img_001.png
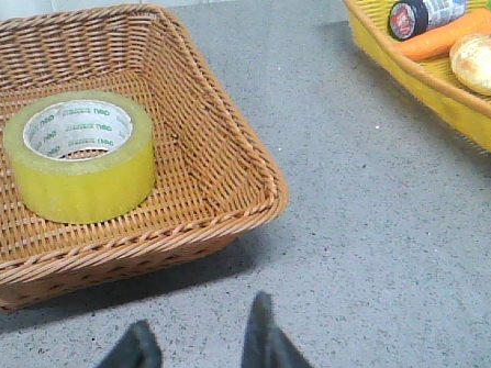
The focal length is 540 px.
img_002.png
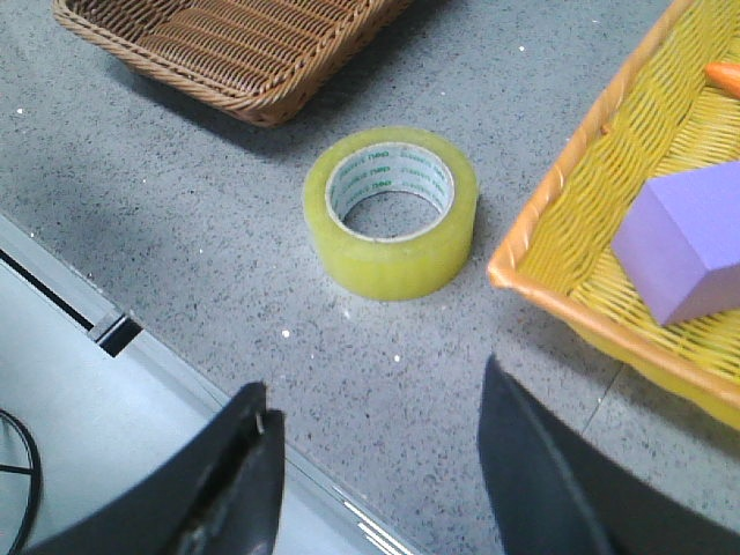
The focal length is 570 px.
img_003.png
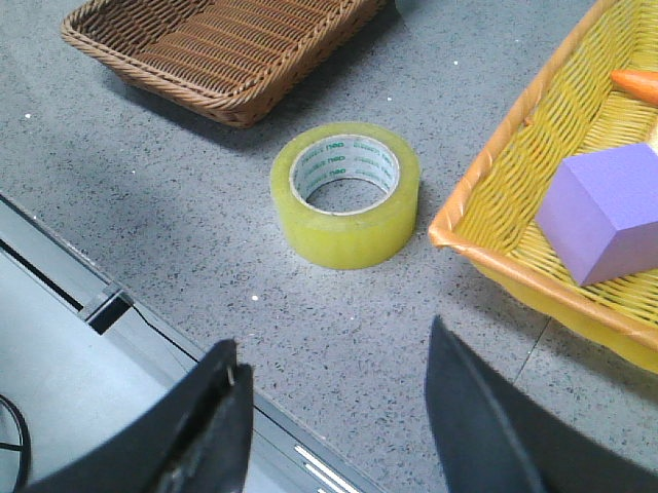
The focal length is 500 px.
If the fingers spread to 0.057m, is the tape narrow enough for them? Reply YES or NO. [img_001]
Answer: NO.
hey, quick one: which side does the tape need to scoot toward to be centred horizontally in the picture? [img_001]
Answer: Right.
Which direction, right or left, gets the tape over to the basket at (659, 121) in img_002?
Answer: Right.
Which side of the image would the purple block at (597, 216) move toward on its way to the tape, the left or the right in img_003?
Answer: Left.
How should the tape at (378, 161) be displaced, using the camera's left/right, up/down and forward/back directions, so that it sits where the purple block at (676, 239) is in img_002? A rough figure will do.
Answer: Right: 0.15m, down: 0.06m, back: 0.10m.
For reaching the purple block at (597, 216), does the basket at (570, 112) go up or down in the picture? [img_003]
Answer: Down.
